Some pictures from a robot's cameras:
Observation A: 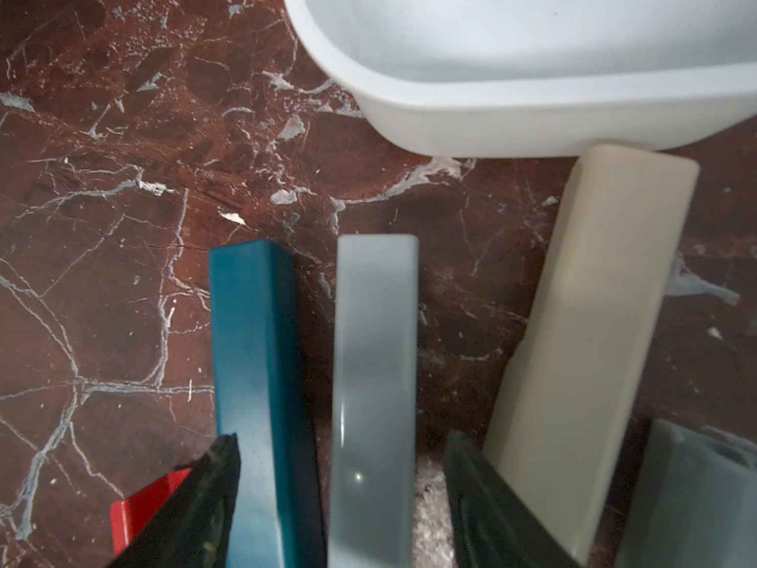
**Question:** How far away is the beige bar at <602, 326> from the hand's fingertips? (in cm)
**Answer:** 7.9 centimetres

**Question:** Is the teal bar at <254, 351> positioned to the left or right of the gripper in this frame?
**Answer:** left

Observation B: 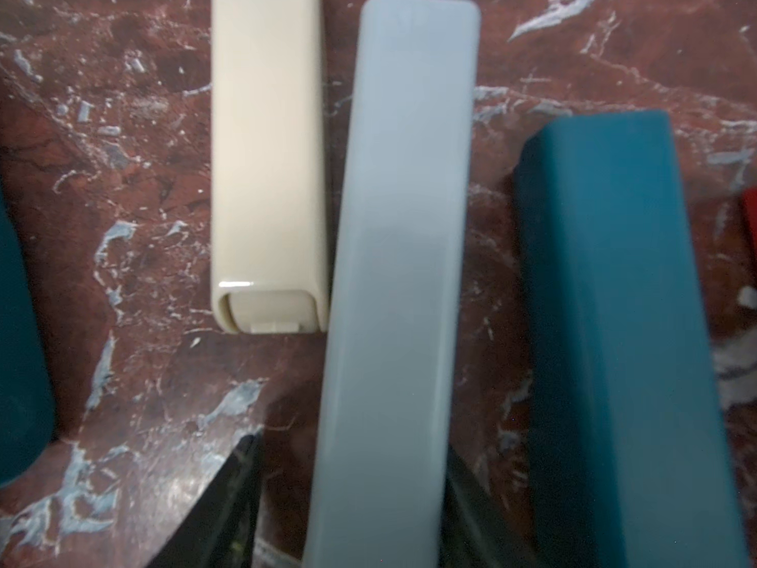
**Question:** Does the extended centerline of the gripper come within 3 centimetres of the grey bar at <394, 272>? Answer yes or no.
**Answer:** no

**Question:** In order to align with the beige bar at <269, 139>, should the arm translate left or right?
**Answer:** left

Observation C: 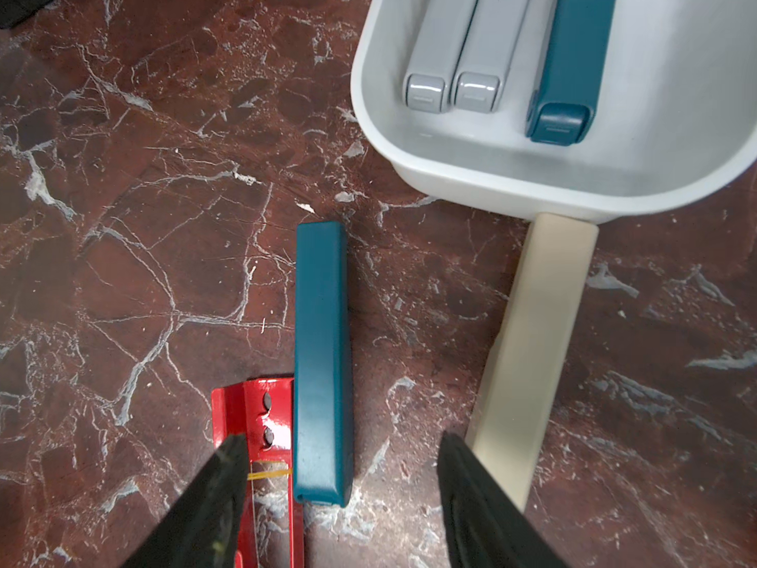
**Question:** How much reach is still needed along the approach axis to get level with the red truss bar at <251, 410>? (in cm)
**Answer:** 9.2 centimetres

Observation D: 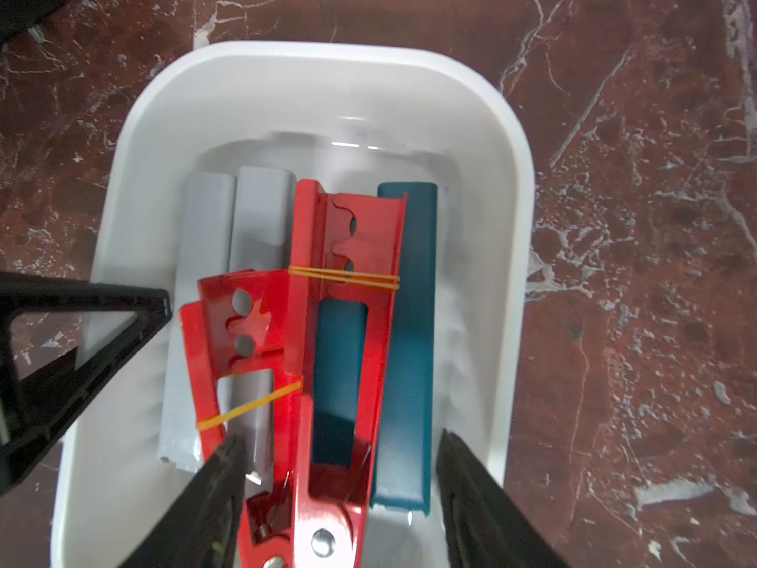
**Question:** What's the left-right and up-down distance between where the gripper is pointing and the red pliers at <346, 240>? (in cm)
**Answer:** right: 0.1 centimetres, up: 3.0 centimetres

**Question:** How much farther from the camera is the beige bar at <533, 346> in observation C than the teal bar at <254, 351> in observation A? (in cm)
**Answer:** 3.8 centimetres

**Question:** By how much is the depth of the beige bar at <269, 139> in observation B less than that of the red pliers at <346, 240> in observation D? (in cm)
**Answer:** 6.3 centimetres

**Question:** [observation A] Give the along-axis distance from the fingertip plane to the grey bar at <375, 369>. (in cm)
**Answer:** 2.1 centimetres

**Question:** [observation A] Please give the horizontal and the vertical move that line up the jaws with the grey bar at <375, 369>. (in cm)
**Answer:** right: 1.0 centimetres, up: 0.9 centimetres

